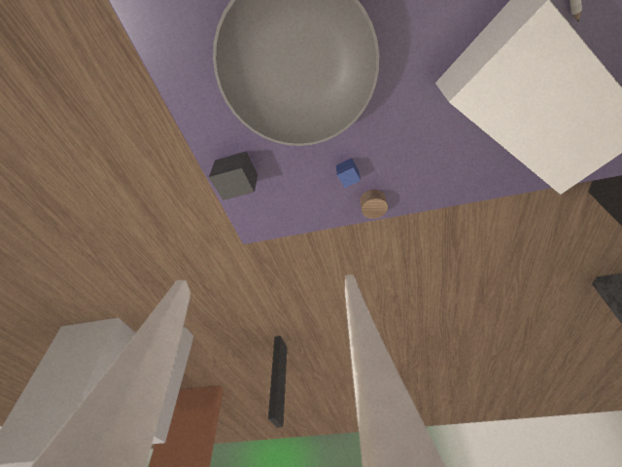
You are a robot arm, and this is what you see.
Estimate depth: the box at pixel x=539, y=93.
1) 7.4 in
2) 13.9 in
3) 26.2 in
2) 13.9 in
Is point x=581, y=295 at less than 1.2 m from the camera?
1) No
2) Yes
1) No
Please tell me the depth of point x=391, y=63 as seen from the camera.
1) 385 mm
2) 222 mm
1) 385 mm
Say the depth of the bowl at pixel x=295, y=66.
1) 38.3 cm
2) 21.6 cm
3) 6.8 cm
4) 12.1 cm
1) 38.3 cm
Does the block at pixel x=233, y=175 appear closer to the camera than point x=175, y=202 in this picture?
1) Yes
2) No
1) Yes
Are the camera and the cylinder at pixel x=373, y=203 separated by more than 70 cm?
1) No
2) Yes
1) No
